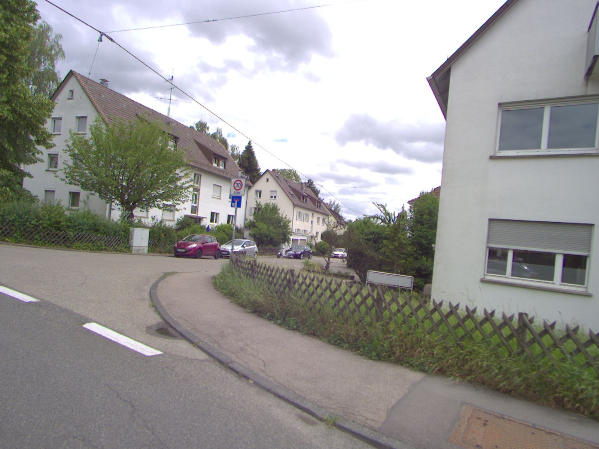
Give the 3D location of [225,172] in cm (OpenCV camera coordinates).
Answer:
(-809, -547, 4013)

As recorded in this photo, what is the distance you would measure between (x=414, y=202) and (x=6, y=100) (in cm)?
3052

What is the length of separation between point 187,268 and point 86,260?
12.9 ft

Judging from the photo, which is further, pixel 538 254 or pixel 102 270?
pixel 538 254

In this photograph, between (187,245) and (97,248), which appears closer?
(97,248)

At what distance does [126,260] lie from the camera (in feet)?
47.4

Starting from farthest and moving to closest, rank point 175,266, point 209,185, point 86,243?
point 209,185 > point 86,243 > point 175,266

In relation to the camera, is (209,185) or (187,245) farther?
(209,185)

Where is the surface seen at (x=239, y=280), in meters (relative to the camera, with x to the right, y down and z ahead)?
(-1.36, 1.22, 8.23)

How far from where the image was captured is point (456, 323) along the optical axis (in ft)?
19.2

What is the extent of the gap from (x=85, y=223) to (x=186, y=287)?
12.0 m

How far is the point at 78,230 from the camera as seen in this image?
58.2ft

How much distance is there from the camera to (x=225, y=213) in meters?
40.3

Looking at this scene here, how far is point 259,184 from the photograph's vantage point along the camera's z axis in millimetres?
60418

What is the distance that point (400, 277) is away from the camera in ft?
52.6

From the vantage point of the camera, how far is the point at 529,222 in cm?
936

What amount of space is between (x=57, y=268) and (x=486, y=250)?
11.2 meters

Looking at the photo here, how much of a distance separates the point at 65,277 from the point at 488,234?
1046 centimetres

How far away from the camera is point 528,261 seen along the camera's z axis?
11.5 metres

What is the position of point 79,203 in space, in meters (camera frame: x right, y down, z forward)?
(-16.31, -1.48, 26.87)

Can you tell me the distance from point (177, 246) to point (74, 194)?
1244 cm

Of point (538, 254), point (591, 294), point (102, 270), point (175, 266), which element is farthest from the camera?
point (175, 266)

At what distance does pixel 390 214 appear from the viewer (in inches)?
1105
